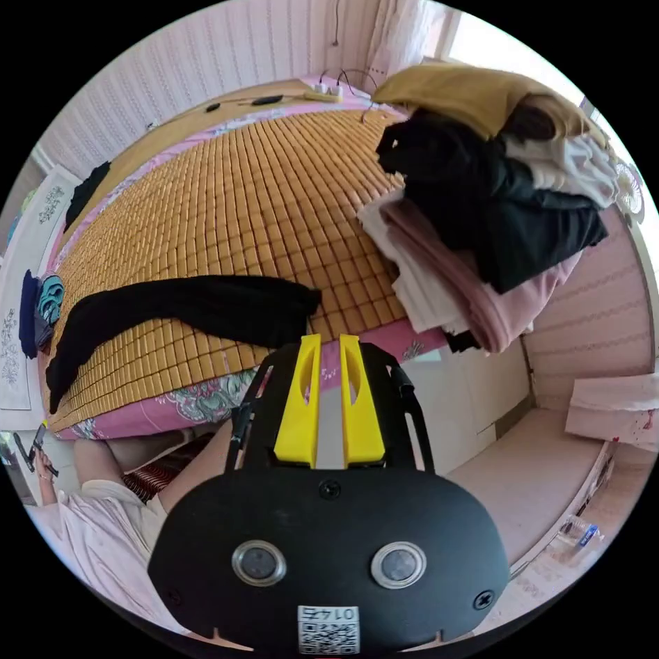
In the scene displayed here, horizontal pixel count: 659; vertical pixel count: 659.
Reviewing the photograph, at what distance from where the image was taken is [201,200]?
15.14 inches

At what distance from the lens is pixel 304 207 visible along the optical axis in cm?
36.9

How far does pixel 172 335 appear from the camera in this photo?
309 millimetres

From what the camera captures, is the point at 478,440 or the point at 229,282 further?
the point at 478,440

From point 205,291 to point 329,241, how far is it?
249mm

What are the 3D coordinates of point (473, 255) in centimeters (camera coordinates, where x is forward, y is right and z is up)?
(19.7, 18.1, 9.6)

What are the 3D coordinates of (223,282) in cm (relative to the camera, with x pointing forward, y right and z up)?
(32.2, -19.4, 8.6)

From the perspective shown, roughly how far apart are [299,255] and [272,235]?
0.076 m

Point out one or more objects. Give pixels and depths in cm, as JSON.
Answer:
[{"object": "mat", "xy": [259, 197], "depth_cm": 37.8}, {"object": "pants", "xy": [197, 305], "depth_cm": 31.6}]

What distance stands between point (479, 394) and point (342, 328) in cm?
110.4

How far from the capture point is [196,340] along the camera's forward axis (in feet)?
1.012

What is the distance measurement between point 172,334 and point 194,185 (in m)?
0.449

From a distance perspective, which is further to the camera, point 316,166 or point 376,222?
point 316,166

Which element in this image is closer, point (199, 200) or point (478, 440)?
point (199, 200)

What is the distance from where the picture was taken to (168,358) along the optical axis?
300 millimetres

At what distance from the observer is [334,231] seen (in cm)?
35.5

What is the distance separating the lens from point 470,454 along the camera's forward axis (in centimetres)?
82.7

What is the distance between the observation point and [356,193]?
382mm
